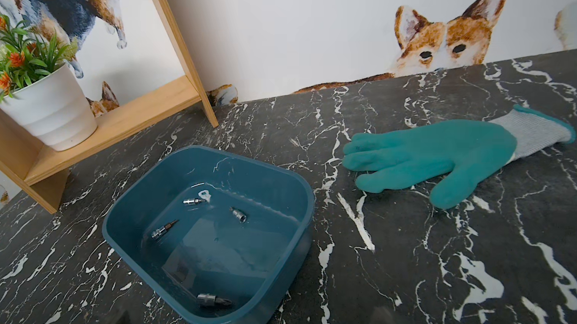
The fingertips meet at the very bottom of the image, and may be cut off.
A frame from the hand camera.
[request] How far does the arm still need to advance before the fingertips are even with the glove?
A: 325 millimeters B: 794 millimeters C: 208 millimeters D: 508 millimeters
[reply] C: 208 millimeters
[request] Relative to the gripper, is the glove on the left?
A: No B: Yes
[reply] A: No
